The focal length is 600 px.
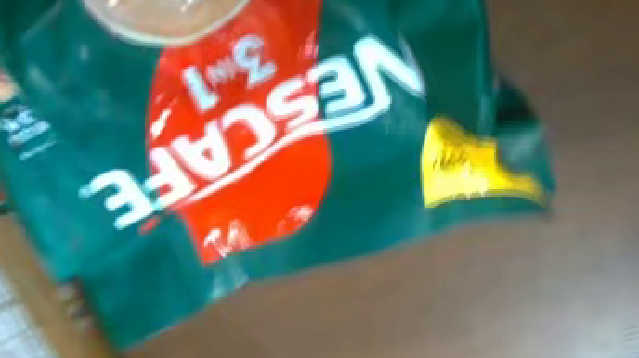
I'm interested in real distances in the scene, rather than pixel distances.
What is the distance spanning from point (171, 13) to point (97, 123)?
48 mm

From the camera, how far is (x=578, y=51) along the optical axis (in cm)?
25.3

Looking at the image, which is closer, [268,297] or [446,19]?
[446,19]

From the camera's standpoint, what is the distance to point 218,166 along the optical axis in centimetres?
22.1

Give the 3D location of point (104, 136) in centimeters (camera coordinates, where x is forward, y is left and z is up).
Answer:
(21.6, 7.3, 1.5)

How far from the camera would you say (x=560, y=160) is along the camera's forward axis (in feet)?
0.849

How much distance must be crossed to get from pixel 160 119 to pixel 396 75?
83 millimetres

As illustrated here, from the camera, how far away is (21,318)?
0.252m

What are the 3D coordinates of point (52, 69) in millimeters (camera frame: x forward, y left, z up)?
(208, 87, 36)

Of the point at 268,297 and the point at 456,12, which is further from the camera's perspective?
the point at 268,297

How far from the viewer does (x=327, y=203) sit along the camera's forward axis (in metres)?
0.238

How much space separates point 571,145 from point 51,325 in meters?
0.235

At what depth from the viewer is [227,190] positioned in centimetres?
22.8

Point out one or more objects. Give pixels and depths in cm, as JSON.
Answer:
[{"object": "green coffee bag", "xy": [216, 73], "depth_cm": 20.6}]

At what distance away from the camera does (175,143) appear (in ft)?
0.711

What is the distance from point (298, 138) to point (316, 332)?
10.7cm

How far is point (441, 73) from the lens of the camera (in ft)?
0.683

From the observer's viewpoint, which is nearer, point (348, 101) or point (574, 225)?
point (348, 101)
